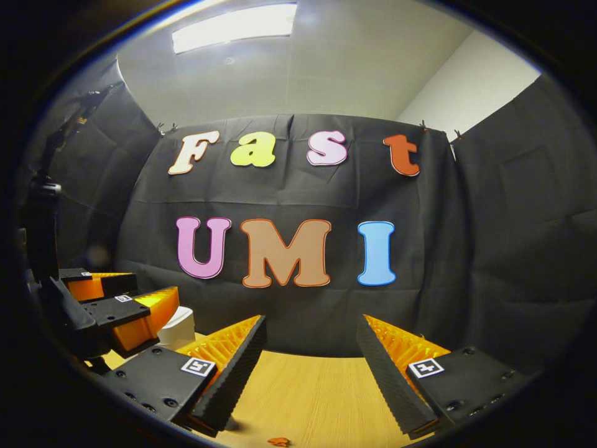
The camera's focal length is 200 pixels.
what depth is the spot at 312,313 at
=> roughly 71.0 cm
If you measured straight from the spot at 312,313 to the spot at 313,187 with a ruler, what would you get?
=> roughly 57.5 cm
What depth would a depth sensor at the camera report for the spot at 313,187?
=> roughly 84.1 cm
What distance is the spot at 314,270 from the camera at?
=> roughly 74.6 cm
